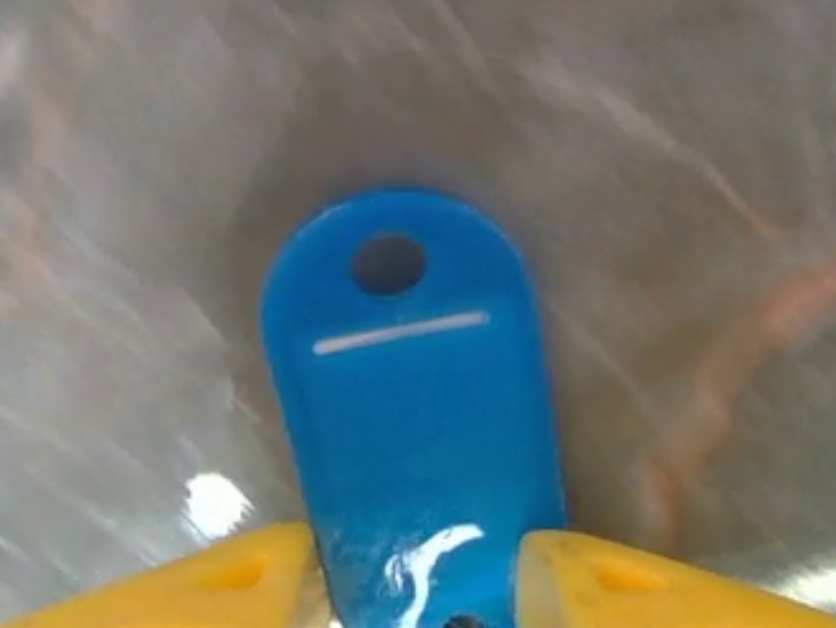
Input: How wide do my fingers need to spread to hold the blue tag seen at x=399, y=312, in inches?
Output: Width-wise, the blue tag seen at x=399, y=312 comes in at 0.9 inches.
